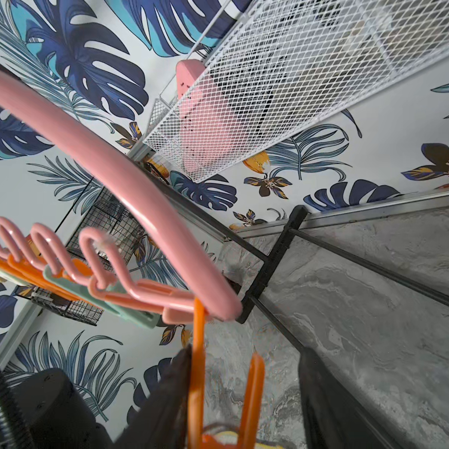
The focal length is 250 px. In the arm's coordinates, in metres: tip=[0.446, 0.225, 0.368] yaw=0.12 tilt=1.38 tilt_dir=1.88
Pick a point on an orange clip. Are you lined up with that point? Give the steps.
Orange clip: pixel (197, 342)
Going straight down, the gripper lands at: (249, 363)
Gap right in the image ~ -0.006 m
Gap up in the image ~ 0.002 m
Image right, in the arm's axes = (cos(yaw), sin(yaw)) = (cos(0.12), sin(0.12)) = (0.993, 0.120)
Image up, in the arm's axes = (-sin(yaw), cos(yaw)) = (-0.120, 0.993)
Move = gap right * image right + gap up * image up = -0.006 * (0.993, 0.120) + 0.002 * (-0.120, 0.993) = (-0.006, 0.001) m
Goal = tip + move = (0.446, 0.225) + (-0.006, 0.001) = (0.440, 0.226) m
Length of the move = sqrt((-0.006)**2 + 0.001**2) = 0.006 m
Lined up (within 0.02 m)? 0.006 < 0.02, so yes
